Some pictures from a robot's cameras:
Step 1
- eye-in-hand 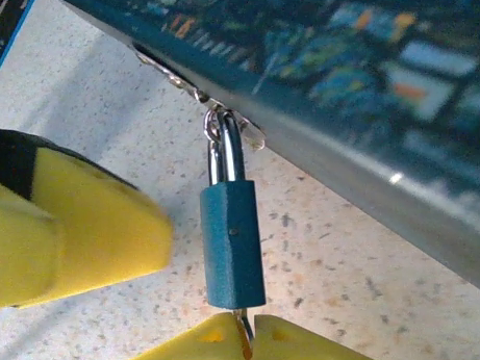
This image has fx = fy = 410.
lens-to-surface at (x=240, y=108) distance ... 75 mm
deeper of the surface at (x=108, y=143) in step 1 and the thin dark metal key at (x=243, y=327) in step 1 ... the surface at (x=108, y=143) in step 1
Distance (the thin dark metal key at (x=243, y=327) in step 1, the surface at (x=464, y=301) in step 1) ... 59 mm
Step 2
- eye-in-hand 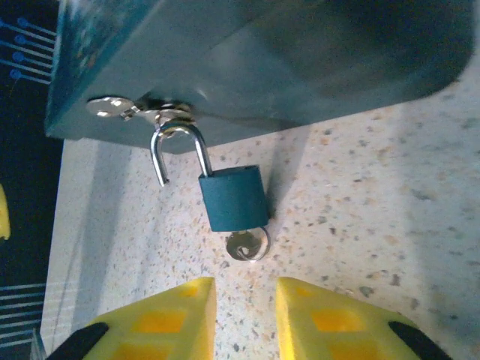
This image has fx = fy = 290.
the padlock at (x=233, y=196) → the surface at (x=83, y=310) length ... 317 mm
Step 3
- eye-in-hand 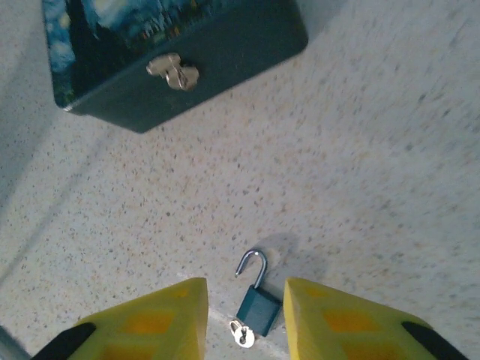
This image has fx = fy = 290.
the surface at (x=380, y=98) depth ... 188 mm
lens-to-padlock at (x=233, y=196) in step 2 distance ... 115 mm
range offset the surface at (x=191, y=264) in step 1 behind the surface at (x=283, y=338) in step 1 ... 94 mm
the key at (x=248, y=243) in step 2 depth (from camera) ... 130 mm
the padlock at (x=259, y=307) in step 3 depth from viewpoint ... 196 mm
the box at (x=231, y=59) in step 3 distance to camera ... 196 mm
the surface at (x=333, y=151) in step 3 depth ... 196 mm
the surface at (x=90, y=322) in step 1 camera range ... 211 mm
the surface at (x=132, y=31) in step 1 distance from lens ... 96 mm
